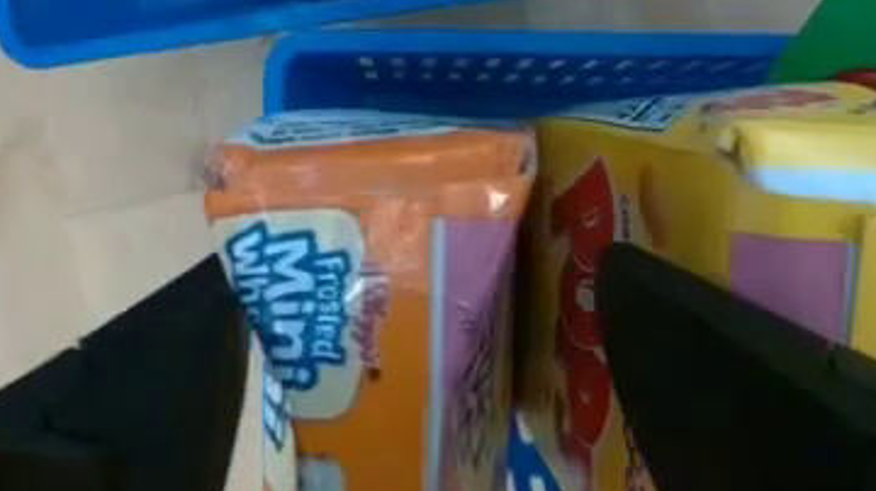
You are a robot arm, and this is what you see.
[INFO] sideways alignment to the yellow box at x=779, y=273 (centimetres): right 3.8
[INFO] lateral gap to the orange packet at x=366, y=324 (centimetres): left 0.8
